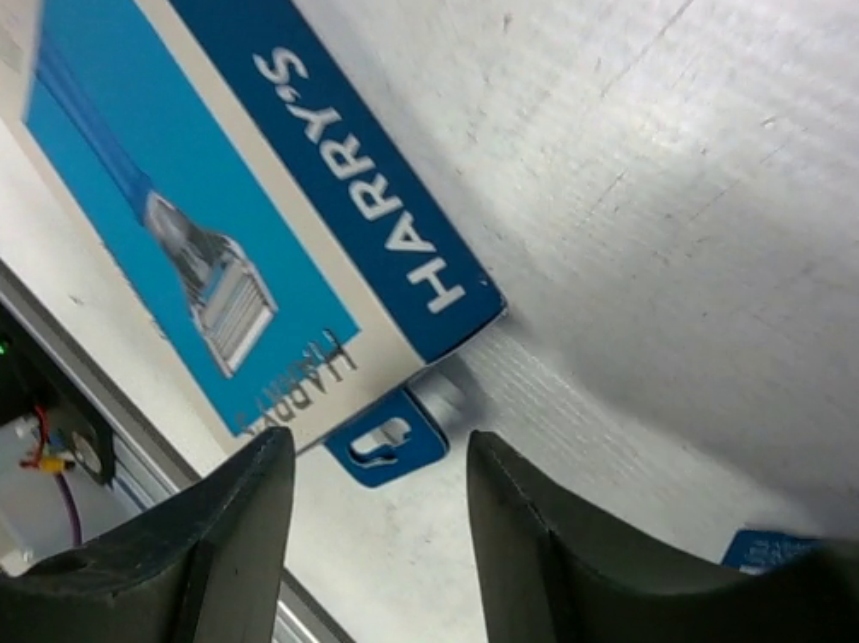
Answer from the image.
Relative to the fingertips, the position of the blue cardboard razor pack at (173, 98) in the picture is higher.
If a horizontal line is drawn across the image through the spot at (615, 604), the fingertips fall above it.
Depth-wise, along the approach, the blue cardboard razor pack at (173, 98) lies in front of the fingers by 7.2 centimetres.
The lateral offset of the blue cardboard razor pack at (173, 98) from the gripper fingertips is 4.9 centimetres to the left.
